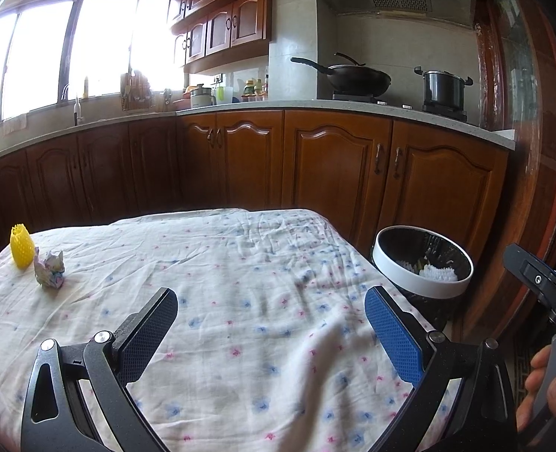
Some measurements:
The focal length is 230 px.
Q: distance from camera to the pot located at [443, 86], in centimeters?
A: 62.5 centimeters
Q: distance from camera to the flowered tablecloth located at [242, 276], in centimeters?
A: 31.6 centimeters
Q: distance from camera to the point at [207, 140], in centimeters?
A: 121.5 centimeters
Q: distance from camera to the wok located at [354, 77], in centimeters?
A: 80.0 centimeters
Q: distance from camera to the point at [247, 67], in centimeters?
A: 150.6 centimeters
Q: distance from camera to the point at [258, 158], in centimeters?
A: 104.9 centimeters
